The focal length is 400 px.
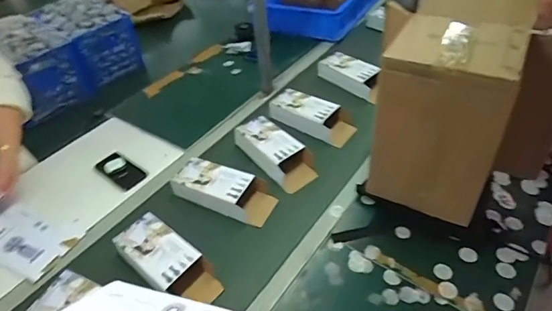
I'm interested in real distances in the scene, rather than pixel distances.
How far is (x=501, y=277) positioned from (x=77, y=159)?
107.3cm

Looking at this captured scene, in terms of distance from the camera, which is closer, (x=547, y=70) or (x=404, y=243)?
(x=547, y=70)

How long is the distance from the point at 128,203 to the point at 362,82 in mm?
746

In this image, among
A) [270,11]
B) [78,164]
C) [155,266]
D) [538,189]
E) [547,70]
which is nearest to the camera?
[547,70]

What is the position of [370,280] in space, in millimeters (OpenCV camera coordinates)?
(190, 253, 808)

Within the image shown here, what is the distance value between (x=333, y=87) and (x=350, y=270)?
0.627 meters

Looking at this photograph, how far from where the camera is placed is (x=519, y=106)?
28.79 inches

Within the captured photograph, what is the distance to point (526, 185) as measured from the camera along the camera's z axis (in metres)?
0.937

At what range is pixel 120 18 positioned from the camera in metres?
2.401

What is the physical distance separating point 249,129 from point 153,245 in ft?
1.319

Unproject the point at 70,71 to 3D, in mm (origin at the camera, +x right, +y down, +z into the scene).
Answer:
(-1172, -478, 2272)

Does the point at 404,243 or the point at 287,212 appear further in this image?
the point at 287,212

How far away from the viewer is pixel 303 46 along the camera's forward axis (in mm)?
1518

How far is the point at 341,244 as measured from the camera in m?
0.861

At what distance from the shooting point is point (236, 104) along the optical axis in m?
1.425

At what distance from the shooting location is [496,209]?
913 mm

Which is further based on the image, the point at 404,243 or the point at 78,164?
the point at 78,164

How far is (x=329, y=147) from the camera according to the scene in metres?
1.086

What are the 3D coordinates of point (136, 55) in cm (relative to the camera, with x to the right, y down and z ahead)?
(-90.2, -65.0, 259.3)

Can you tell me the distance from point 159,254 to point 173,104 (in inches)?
27.97

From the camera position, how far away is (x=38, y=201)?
100.6 centimetres

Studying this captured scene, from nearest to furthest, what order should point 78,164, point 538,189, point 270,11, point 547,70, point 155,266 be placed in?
point 547,70
point 155,266
point 538,189
point 78,164
point 270,11

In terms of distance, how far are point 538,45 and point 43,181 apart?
1155 mm
